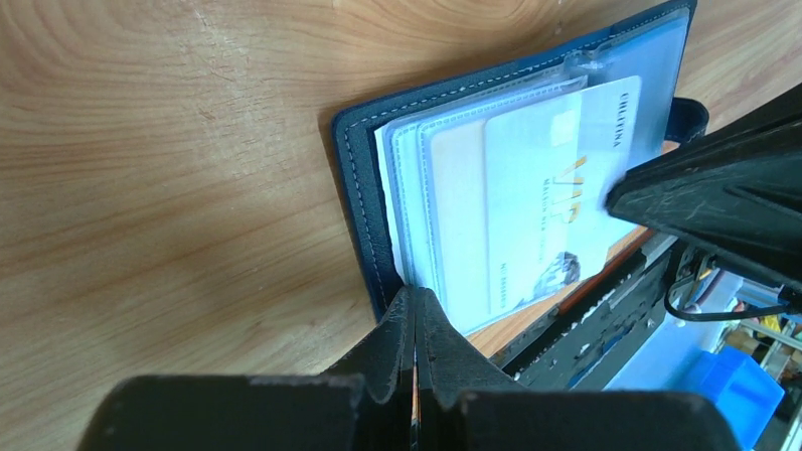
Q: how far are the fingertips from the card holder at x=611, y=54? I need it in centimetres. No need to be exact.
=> The gap is 10 cm.
